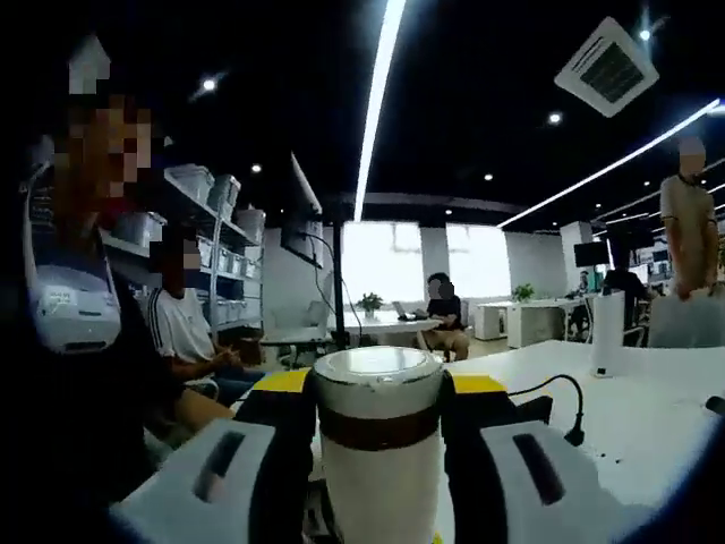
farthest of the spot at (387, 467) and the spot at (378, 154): The spot at (378, 154)
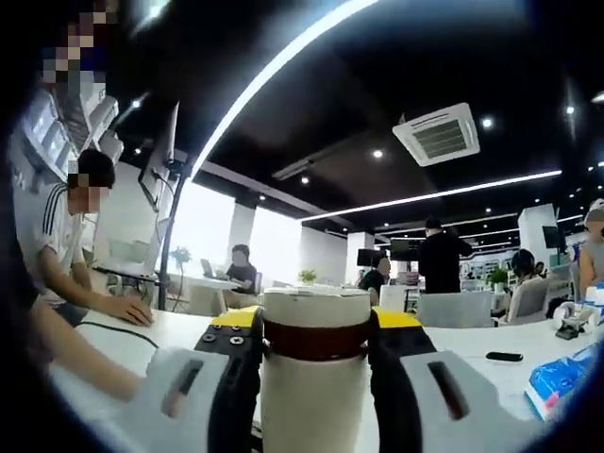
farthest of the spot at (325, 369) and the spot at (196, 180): The spot at (196, 180)
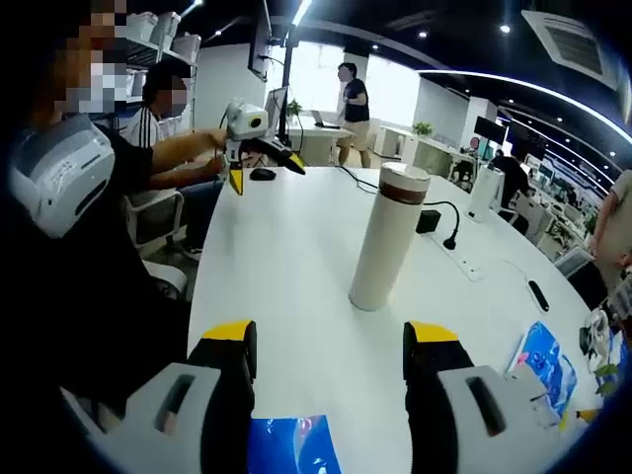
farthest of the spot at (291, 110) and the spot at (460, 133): The spot at (460, 133)
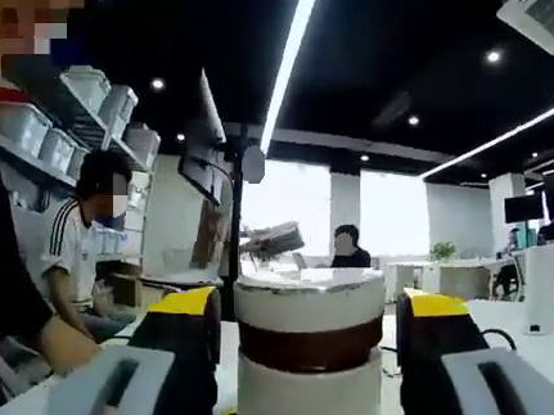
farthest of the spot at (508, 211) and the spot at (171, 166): The spot at (171, 166)
